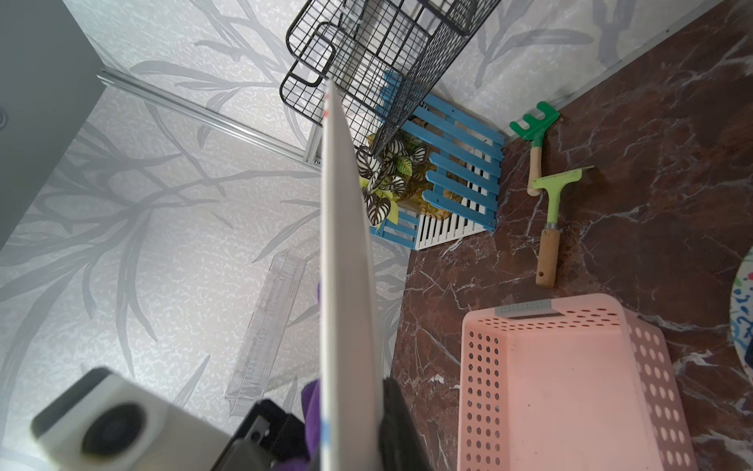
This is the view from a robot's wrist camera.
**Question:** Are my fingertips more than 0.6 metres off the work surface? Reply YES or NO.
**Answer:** NO

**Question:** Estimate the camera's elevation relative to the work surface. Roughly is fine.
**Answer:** 0.38 metres

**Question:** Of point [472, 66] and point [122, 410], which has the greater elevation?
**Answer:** point [122, 410]

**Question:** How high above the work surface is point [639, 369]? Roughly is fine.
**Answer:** 0.08 metres

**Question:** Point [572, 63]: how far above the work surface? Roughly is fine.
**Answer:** 0.03 metres

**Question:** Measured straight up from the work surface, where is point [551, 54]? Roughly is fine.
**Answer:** 0.07 metres

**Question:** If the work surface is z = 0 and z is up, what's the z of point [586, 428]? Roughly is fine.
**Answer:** 0.00 metres

